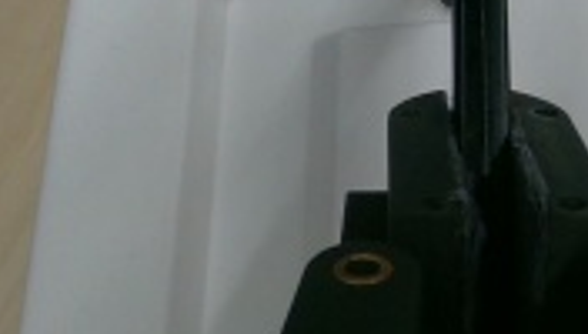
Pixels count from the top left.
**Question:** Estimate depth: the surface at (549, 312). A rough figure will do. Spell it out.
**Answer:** seventy-five millimetres

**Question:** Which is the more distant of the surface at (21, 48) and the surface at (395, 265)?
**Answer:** the surface at (21, 48)

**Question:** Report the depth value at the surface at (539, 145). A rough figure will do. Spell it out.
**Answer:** eighty-five millimetres

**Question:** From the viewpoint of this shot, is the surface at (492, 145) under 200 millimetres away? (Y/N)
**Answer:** Y

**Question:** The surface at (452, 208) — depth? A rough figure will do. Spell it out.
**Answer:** seventy-six millimetres

